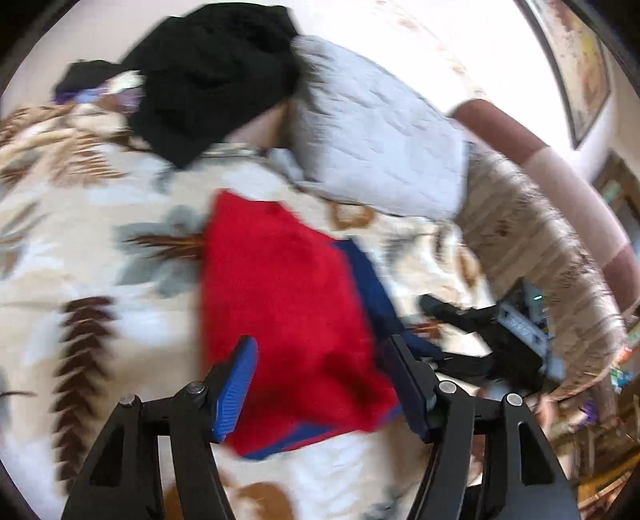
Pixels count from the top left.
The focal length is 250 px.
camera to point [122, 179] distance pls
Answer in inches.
9.5 in

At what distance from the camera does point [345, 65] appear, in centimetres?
35.1 cm

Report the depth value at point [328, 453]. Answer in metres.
0.188 m

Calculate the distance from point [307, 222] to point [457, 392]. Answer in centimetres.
34.5 cm

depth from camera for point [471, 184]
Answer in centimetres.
63.5 cm

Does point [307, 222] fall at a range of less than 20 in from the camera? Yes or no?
yes

